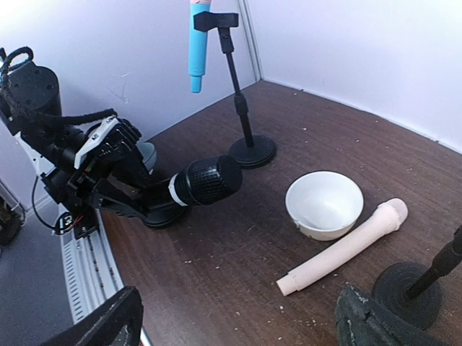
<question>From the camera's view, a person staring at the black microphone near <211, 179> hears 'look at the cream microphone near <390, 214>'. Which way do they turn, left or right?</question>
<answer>right</answer>
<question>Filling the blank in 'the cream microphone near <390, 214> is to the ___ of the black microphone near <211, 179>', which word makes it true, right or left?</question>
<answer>right</answer>
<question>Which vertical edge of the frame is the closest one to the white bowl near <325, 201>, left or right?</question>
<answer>right</answer>
